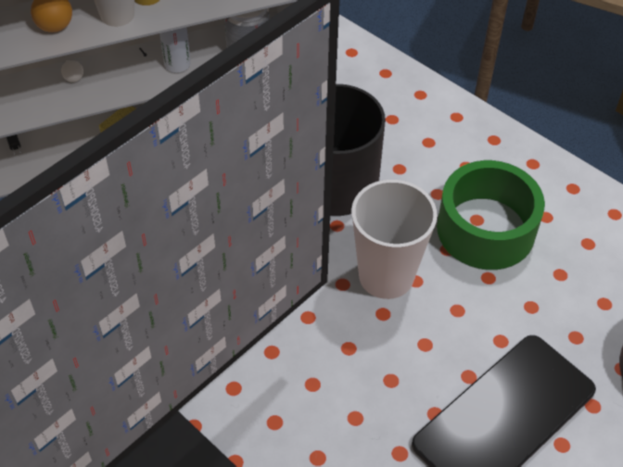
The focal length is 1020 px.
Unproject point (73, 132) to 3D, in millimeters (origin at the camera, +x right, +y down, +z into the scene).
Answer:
(-503, -213, 2172)

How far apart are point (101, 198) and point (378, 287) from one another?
0.42 meters

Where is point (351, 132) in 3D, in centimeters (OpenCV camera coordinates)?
(4.0, -10.1, 101.9)

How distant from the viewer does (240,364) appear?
2.942ft

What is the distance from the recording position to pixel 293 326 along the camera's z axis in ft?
3.02

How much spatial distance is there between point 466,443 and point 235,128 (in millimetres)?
383

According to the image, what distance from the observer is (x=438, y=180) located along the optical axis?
40.33 inches

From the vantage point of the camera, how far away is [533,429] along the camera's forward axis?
854mm

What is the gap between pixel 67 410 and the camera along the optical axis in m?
0.64

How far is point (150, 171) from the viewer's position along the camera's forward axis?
1.836ft

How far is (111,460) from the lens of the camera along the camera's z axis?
0.73m

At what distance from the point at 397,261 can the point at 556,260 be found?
0.18 meters

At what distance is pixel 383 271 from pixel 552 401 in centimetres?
18.1

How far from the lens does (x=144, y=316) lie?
2.122 ft

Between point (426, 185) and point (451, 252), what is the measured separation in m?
0.09

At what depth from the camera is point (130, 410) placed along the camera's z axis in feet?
2.32

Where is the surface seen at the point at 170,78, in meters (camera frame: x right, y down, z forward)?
(-0.281, -0.309, 2.041)
